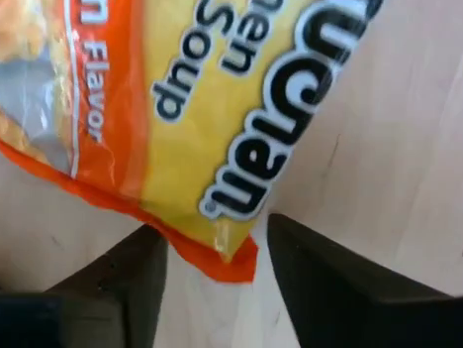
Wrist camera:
Query: What horizontal-and-vertical displacement aligns the gripper with the orange Maruchan packet located at (143, 93) in cm?
Result: left by 2.0 centimetres, up by 4.7 centimetres
Query: I'd like the distance from the camera to the orange Maruchan packet located at (143, 93). (in cm)
Result: about 7.3 centimetres
